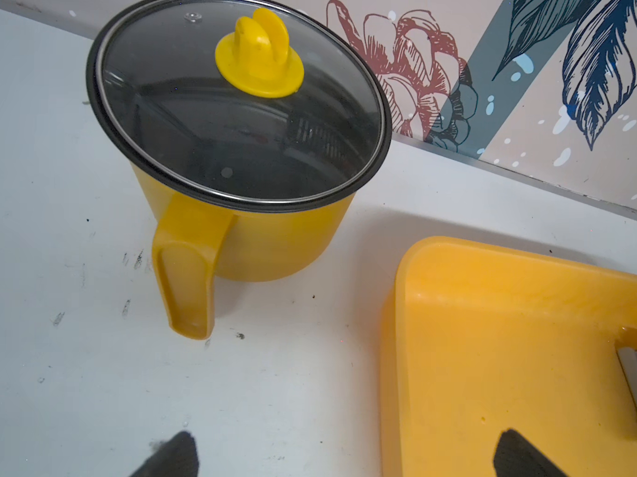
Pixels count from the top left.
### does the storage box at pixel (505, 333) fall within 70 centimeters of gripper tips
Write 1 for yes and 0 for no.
1

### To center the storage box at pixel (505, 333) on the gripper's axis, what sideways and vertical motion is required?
16.0 centimeters to the right, 10.8 centimeters down

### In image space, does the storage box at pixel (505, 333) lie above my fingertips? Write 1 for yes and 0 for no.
1

